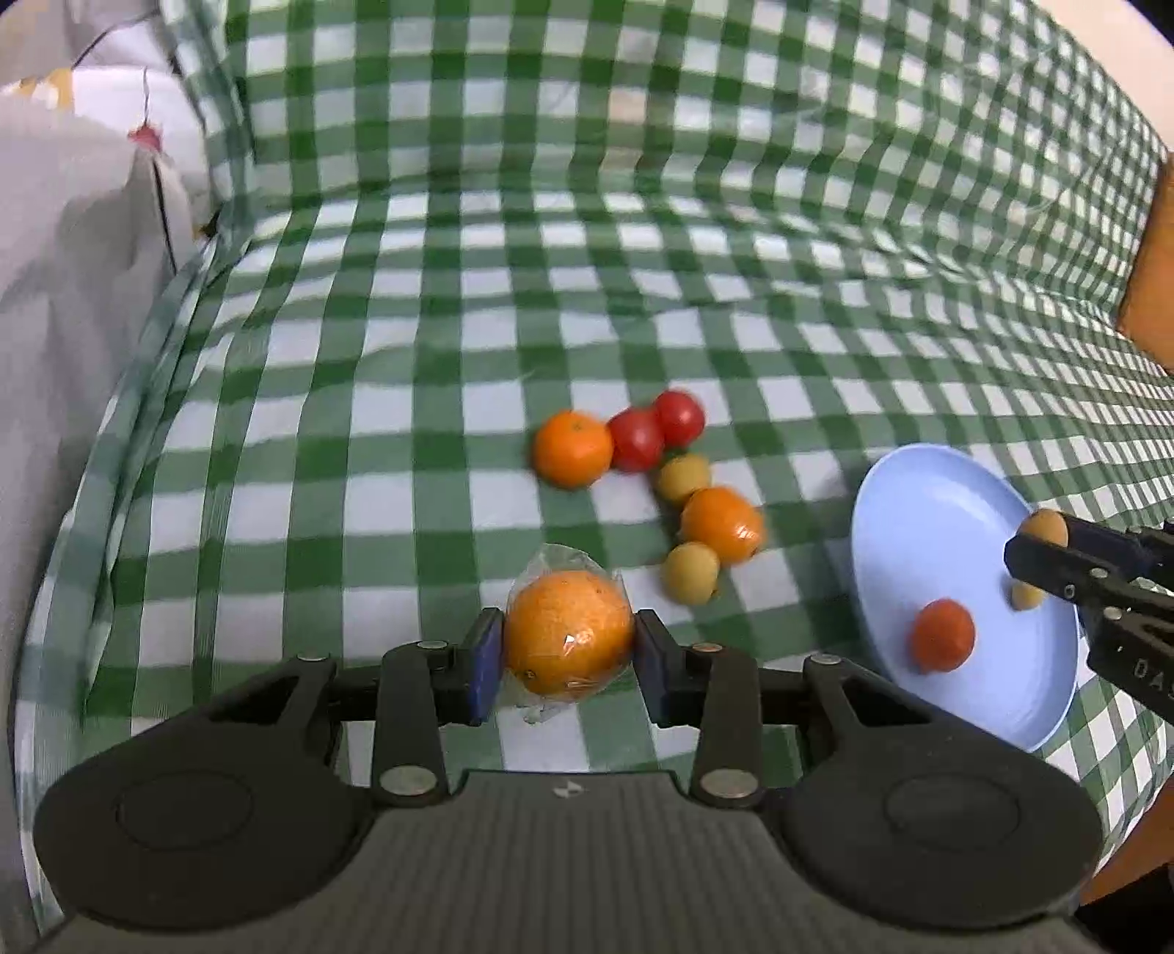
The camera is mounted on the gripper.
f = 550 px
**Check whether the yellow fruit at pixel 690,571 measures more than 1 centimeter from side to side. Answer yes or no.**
yes

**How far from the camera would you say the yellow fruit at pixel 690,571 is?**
24.0 centimeters

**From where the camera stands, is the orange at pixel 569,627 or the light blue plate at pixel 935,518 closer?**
the orange

